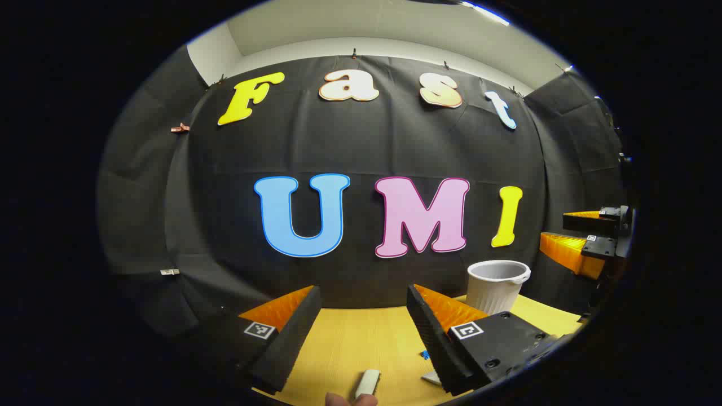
distance the spot at (x=488, y=202) to the white ribbed garbage bin at (x=497, y=285) ... 15.3 in
depth to the spot at (x=384, y=208) ... 23.3 in
the white ribbed garbage bin at (x=497, y=285) vs the spot at (x=457, y=237) nearer ... the white ribbed garbage bin at (x=497, y=285)
camera depth of the spot at (x=303, y=160) ... 22.7 in
less depth (the spot at (x=496, y=282) vs the spot at (x=485, y=252)) ... the spot at (x=496, y=282)
direct distance the spot at (x=384, y=208)–the spot at (x=303, y=160) ... 13.0 in
the spot at (x=383, y=116) z distance from camera ... 23.4 in
the spot at (x=488, y=202) depth estimate ... 24.0 in
